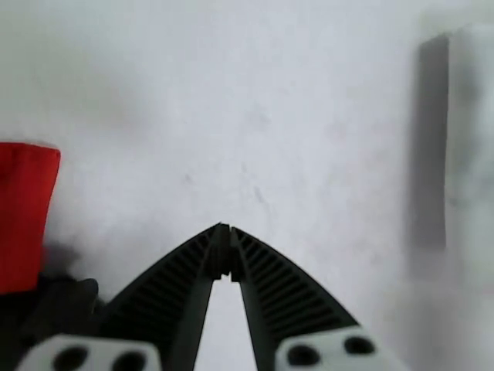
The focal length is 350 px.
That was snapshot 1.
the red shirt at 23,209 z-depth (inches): 6.6
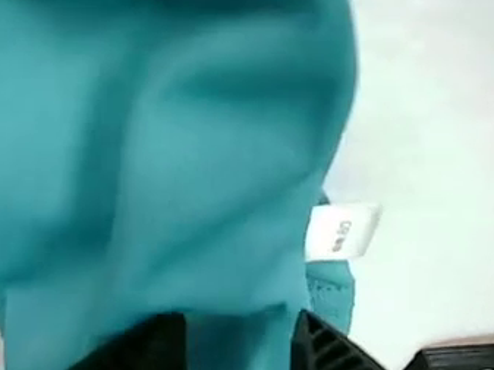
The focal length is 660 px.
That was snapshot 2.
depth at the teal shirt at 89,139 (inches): 5.2
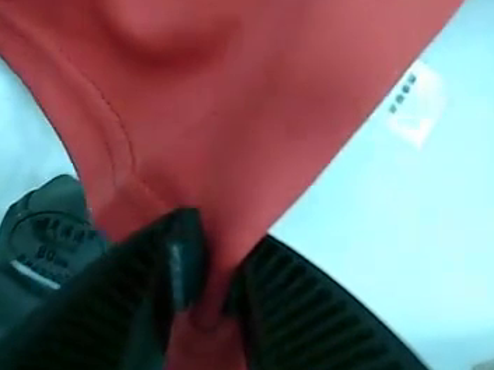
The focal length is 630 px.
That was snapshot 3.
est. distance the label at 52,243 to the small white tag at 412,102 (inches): 5.0
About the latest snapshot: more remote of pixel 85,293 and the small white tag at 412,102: small white tag at 412,102
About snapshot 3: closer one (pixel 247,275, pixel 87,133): pixel 247,275
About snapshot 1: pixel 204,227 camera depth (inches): 7.6
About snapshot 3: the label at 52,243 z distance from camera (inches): 8.2
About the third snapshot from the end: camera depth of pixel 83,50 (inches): 6.3
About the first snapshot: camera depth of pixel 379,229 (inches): 7.6
